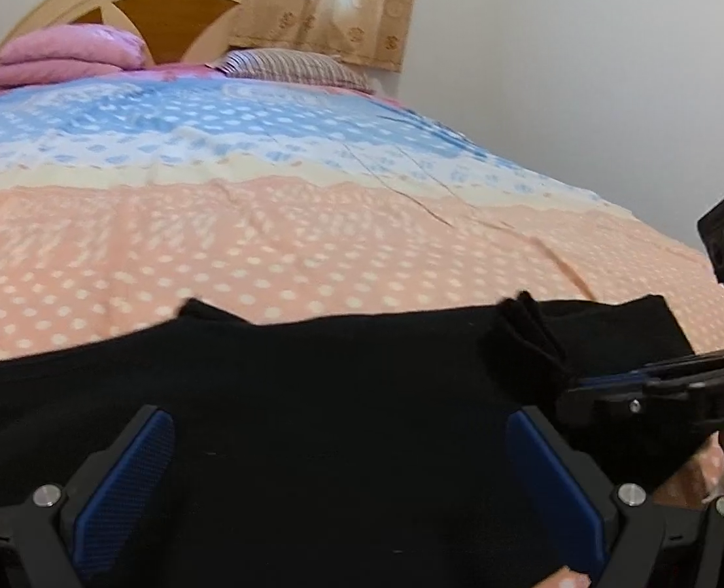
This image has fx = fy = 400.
Estimate the camera's range to the point at (354, 210). Answer in a sentence.
=> That's 0.39 metres.
Where in the image can you see the polka-dot cover?
=> (88, 254)
Tell me the distance from the viewpoint to the arched wooden headboard at (134, 2). Tell me briefly.
=> 1.13 metres.
